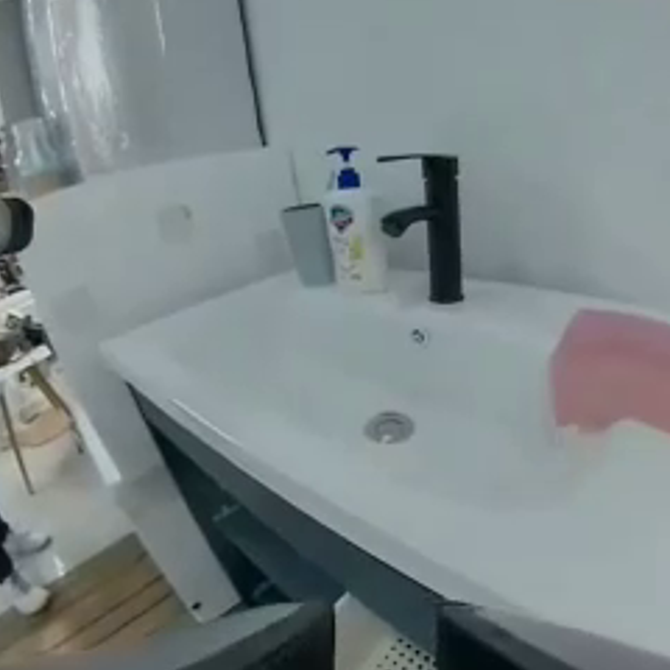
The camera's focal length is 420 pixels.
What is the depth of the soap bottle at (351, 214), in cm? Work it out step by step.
Real size ≈ 20.4 cm
Endpoints: (339, 150), (365, 290)
Size in the image = √((365 − 339)² + (290 − 150)²) = 142 px
Distance from the camera = focal length × real size ÷ size in the image = 420 × 20.4 ÷ 142 = 60.3 cm
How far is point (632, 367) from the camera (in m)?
0.354
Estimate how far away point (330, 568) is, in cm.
32.1
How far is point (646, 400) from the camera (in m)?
0.313
